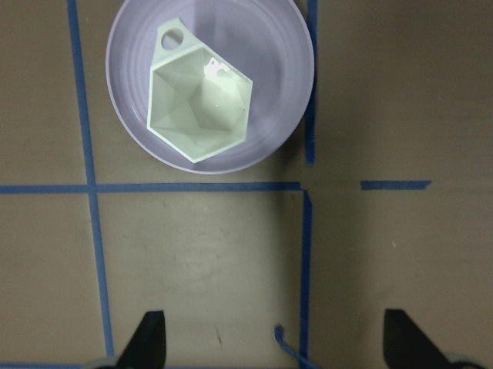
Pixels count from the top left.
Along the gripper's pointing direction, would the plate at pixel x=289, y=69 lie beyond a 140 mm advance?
Yes.
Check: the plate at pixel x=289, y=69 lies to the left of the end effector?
No.
